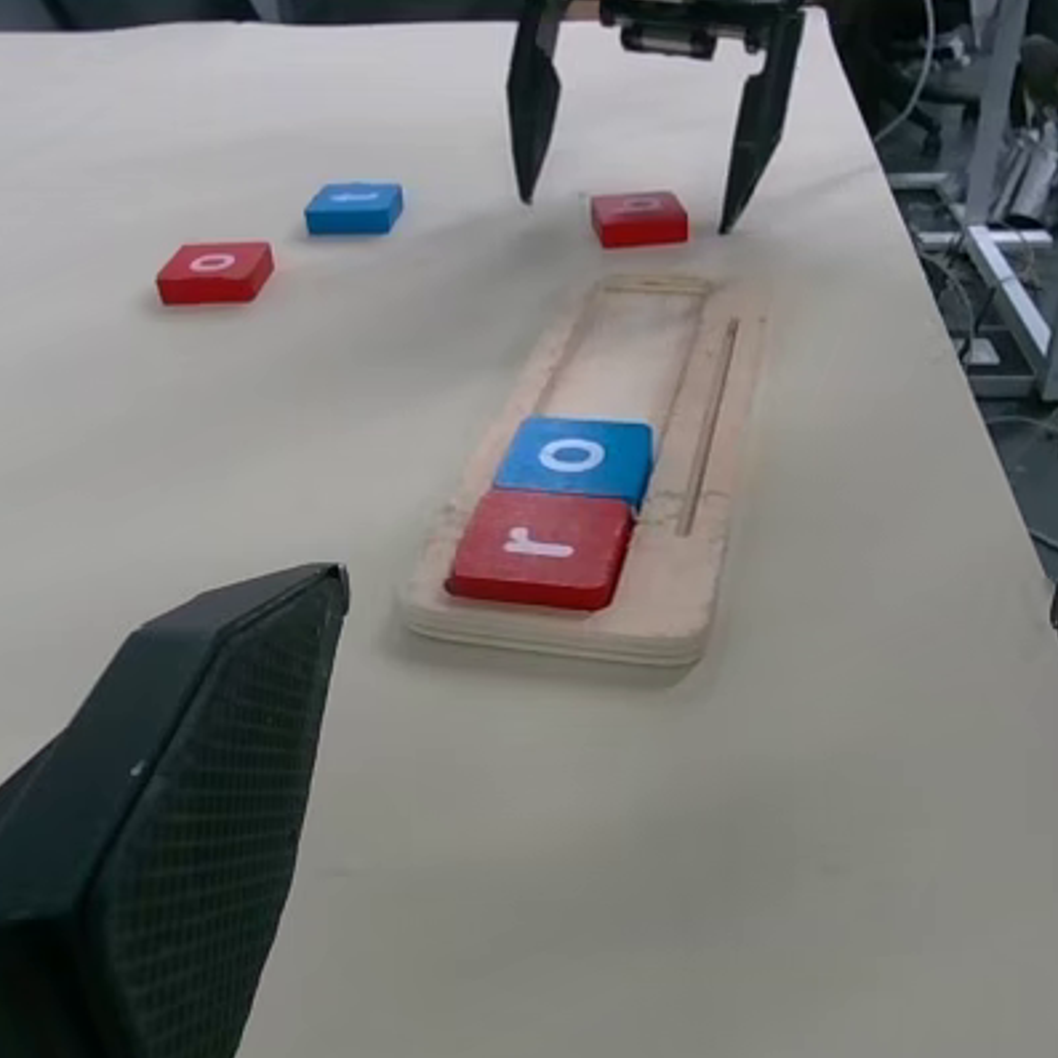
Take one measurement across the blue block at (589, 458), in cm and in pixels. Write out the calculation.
Physical span ≈ 3.1 cm
Endpoints: (511, 448), (651, 467)
Span in the image = sqrt((651 - 511)^2 + (467 - 448)^2) = 141 px
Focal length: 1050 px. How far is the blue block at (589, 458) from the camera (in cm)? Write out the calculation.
Depth = focal length * physical span / span in the image = 1050 * 3.1 / 141 = 23.1 cm
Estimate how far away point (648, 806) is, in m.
0.16
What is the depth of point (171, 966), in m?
0.06
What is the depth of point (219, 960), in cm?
7.1
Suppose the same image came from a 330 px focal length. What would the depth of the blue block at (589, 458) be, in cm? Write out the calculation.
Depth = focal length * physical span / span in the image = 330 * 3.1 / 141 = 7.3 cm
